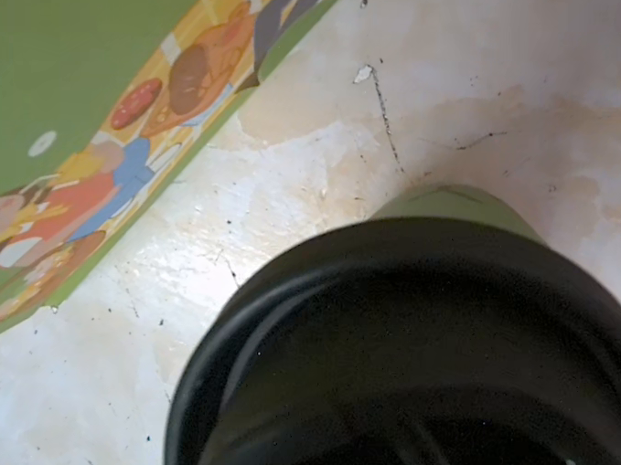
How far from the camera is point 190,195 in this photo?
0.23m

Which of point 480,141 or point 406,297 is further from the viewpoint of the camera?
point 480,141

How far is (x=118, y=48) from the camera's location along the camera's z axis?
12.6 centimetres

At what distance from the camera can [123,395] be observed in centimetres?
25.6

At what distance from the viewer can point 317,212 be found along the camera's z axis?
0.22m

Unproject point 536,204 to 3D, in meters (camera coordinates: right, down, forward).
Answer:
(0.076, -0.009, 0.195)

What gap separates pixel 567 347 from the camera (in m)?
0.08

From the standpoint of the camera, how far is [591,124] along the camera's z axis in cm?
18.4

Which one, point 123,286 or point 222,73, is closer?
point 222,73

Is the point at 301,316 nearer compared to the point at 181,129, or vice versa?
the point at 301,316

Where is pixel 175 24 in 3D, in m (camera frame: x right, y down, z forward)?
(-0.027, -0.041, 0.134)

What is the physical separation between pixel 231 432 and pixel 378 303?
0.03 metres

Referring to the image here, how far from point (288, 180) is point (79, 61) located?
10.4 centimetres

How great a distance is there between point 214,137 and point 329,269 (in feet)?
0.46

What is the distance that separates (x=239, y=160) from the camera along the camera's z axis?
220 mm

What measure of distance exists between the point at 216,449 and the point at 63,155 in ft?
0.28

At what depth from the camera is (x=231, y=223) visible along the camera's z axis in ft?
0.74

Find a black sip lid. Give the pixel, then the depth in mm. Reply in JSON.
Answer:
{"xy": [438, 335], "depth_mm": 80}
